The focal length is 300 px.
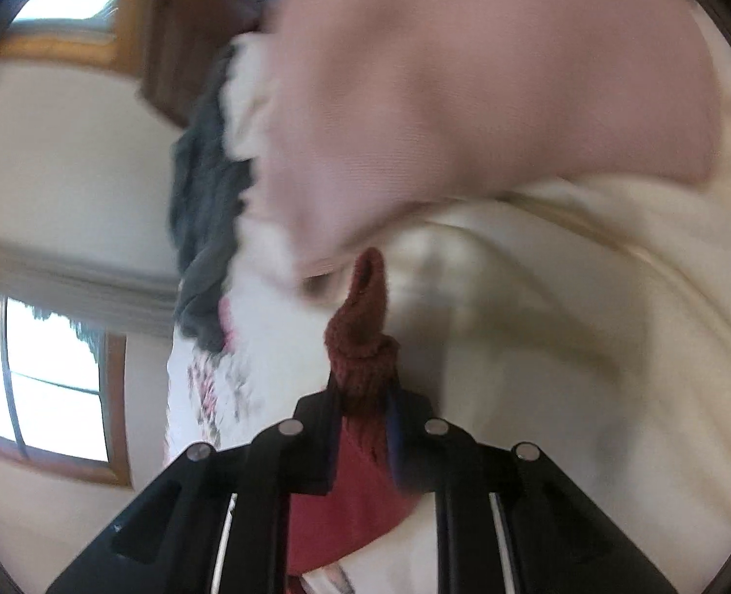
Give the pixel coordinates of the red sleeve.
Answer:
[362,359]

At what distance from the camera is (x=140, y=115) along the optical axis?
114.9cm

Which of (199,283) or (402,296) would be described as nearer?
(402,296)

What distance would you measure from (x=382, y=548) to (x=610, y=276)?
0.783 feet

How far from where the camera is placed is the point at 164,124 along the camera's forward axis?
129.1cm

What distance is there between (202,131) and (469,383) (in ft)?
1.94

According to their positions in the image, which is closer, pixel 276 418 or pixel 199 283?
pixel 276 418

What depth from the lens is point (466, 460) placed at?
66 mm

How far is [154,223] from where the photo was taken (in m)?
1.43

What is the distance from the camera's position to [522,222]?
124 millimetres

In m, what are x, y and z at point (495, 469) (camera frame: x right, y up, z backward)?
(0.035, -0.047, -0.066)

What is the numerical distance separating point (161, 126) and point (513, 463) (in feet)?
6.79

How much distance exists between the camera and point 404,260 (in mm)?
185

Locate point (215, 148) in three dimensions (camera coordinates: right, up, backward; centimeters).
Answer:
(-25.9, 26.0, -42.8)

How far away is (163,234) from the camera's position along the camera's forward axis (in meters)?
1.47

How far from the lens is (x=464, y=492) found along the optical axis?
0.182 ft

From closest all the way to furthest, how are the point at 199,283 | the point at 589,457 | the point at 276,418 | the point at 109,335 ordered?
the point at 589,457 → the point at 276,418 → the point at 199,283 → the point at 109,335
